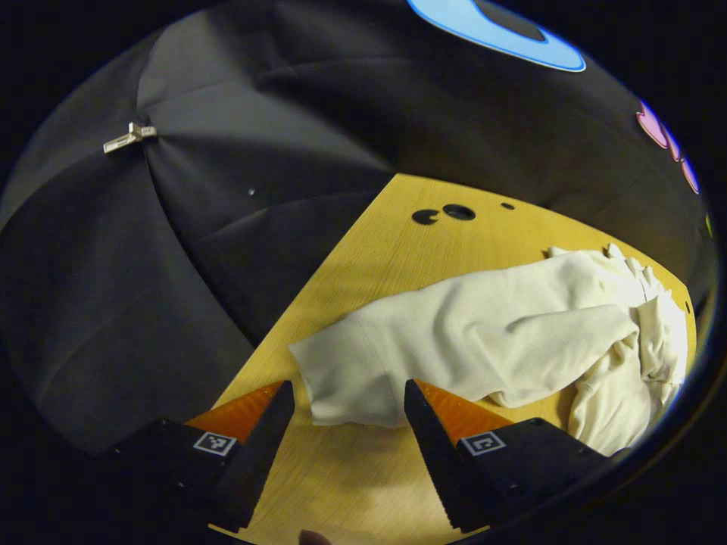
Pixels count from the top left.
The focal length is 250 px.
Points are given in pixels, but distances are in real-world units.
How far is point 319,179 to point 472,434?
19.9 inches
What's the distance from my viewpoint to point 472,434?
2.8 inches
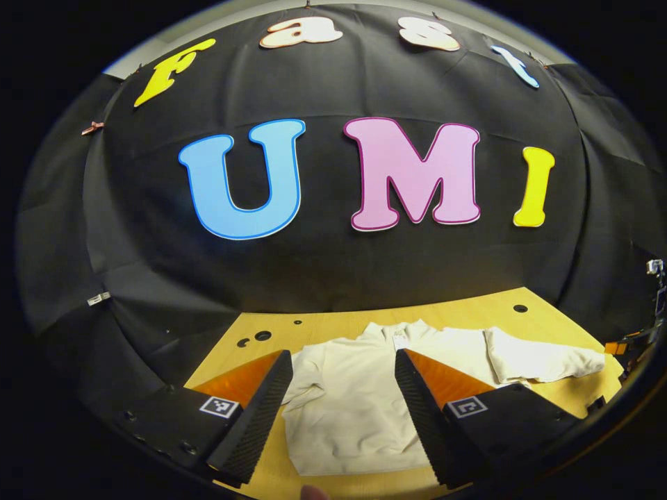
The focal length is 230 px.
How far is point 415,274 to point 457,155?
15.3 inches
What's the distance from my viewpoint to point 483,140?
15.8 inches
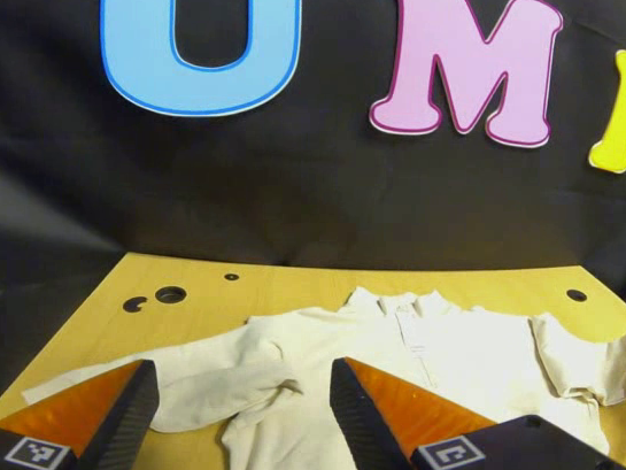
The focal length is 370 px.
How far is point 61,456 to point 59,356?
19.3 inches
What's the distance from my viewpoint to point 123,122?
19.5 inches
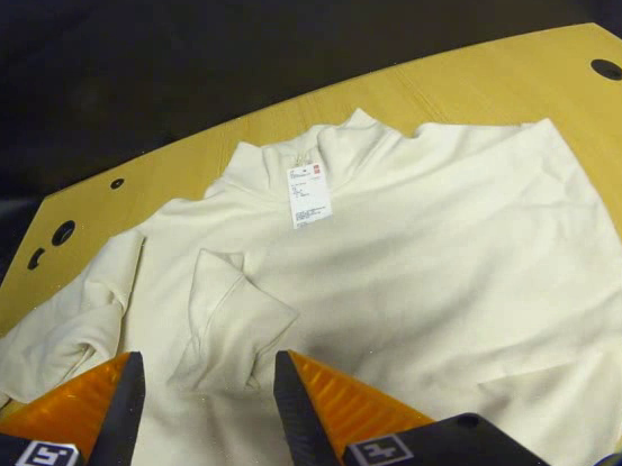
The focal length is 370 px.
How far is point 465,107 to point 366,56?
6.1 inches
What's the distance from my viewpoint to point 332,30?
14.7 inches
